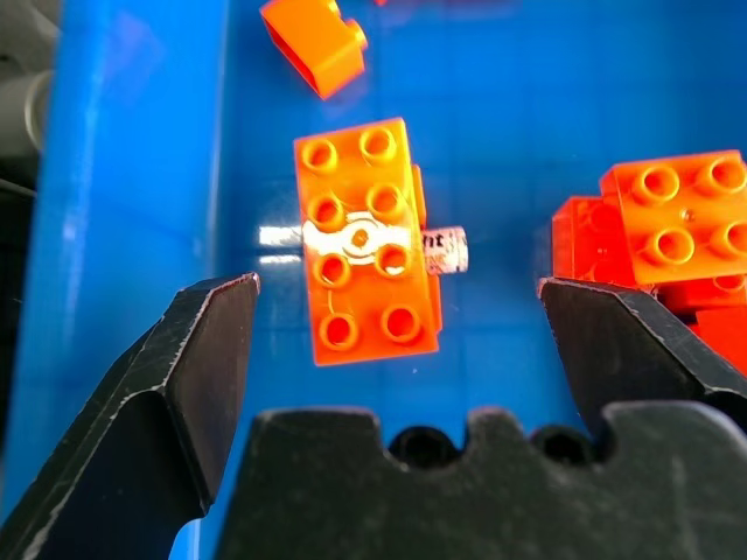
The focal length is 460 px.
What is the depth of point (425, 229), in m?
0.141
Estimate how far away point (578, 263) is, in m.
0.122
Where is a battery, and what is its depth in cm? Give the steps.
Position in the image: (446, 250)
Edge pixels: (443, 228), (448, 273)
Apparent span = √((448 − 443)² + (273 − 228)²) = 45 px
True span ≈ 1.3 cm
Distance from the camera = focal length × true span ÷ apparent span = 460 × 1.3 ÷ 45 = 13.3 cm
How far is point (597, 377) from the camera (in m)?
0.083
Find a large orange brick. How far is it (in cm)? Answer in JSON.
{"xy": [364, 240], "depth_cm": 10.9}
